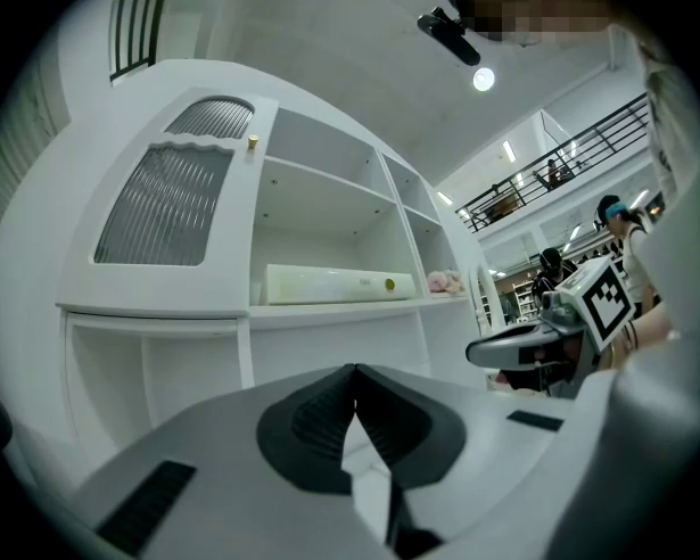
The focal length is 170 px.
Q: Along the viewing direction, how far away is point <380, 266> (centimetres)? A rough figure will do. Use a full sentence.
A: Seen from the camera, point <380, 266> lies at a depth of 53 centimetres.
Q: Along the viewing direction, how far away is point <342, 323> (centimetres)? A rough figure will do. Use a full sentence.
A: Seen from the camera, point <342, 323> lies at a depth of 51 centimetres.
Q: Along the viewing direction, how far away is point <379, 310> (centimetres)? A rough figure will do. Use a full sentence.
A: Seen from the camera, point <379, 310> lies at a depth of 32 centimetres.
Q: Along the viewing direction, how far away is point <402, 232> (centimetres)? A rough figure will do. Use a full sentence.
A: Seen from the camera, point <402, 232> lies at a depth of 46 centimetres.
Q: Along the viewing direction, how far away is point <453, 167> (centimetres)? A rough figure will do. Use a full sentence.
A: Seen from the camera, point <453, 167> lies at a depth of 390 centimetres.
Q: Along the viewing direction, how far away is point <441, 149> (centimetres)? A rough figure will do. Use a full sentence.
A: Seen from the camera, point <441, 149> lies at a depth of 346 centimetres.
